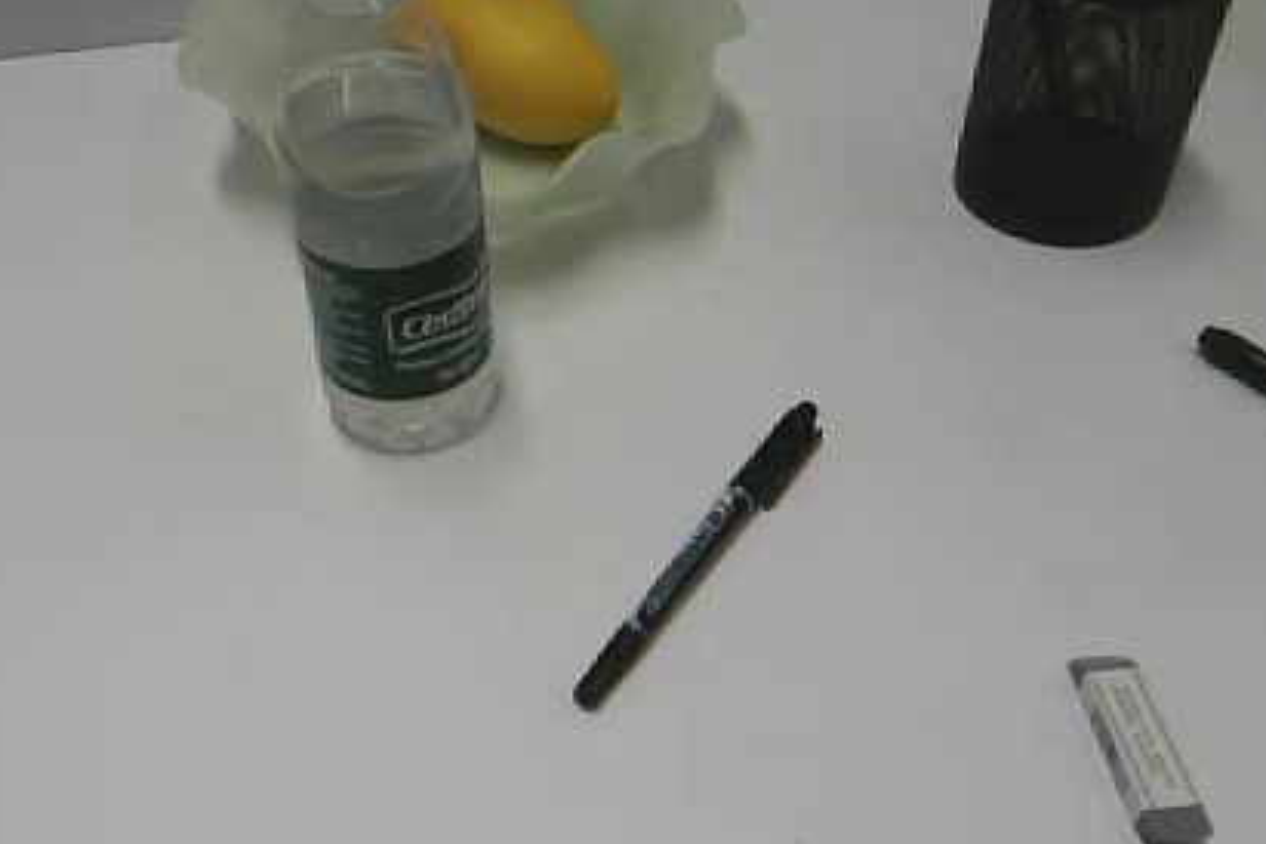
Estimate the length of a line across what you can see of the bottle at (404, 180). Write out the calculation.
Real size ~ 5.6 cm
Edge pixels: (287, 190), (478, 175)
Size in pixels = sqrt((478 - 287)**2 + (190 - 175)**2) = 192 px
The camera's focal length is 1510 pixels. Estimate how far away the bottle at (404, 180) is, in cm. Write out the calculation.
Distance = focal length * real size / size in pixels = 1510 * 5.6 / 192 = 44.0 cm
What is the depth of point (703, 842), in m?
0.407
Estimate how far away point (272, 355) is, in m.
0.543
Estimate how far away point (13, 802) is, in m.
0.422
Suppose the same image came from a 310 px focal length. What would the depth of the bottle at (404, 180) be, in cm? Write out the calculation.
Distance = focal length * real size / size in pixels = 310 * 5.6 / 192 = 9.0 cm
